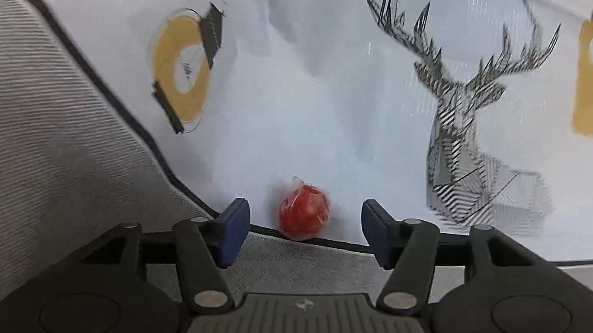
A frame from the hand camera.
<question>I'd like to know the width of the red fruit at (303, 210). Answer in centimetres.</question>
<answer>2.6 centimetres.</answer>
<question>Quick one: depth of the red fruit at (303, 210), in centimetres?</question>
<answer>16.9 centimetres.</answer>
